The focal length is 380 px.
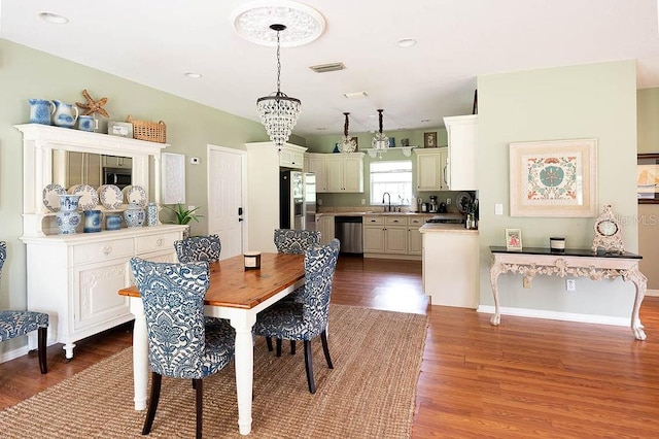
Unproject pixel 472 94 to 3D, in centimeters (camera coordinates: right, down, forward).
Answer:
(181, -159, 486)

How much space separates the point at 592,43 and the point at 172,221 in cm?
475

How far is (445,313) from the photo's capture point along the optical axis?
166 inches

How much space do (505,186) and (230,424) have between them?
347 centimetres

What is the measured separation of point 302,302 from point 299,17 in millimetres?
2156

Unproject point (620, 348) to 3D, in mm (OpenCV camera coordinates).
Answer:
(2444, 1086, 3211)

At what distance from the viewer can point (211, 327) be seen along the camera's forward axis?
2.48 meters

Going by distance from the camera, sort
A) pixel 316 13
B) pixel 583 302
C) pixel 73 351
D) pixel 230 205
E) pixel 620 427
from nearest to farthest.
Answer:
pixel 620 427 < pixel 316 13 < pixel 73 351 < pixel 583 302 < pixel 230 205

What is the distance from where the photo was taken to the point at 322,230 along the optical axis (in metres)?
8.19

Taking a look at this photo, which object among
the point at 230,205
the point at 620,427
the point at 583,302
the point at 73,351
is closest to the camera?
the point at 620,427

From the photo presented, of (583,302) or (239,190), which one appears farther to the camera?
(239,190)

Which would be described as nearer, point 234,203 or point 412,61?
point 412,61

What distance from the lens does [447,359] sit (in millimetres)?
3059

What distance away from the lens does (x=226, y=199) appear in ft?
19.1

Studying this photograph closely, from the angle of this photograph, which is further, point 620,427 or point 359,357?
point 359,357

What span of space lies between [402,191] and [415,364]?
5627 mm

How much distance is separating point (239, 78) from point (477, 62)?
2.44m

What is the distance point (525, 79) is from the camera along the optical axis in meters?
3.95

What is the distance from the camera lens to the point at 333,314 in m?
4.18

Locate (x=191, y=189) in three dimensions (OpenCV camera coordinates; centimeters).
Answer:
(-185, -41, 511)

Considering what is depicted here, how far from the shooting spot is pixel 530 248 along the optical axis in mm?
3904

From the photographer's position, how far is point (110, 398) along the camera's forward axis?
2.49 metres

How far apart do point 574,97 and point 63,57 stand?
16.0ft
